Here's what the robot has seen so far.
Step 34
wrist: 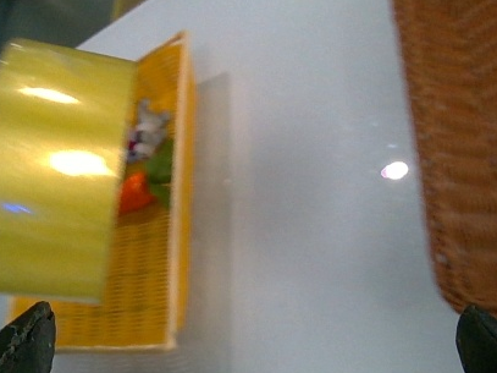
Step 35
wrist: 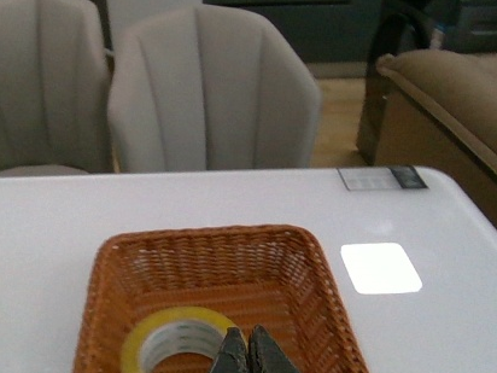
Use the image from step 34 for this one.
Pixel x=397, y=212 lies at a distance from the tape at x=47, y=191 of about 12.7 in.
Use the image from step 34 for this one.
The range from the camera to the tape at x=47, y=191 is 6.2 in.
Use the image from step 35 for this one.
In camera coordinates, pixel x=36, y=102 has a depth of 52.7 in.
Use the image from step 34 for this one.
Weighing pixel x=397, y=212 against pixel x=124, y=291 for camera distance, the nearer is pixel x=397, y=212.
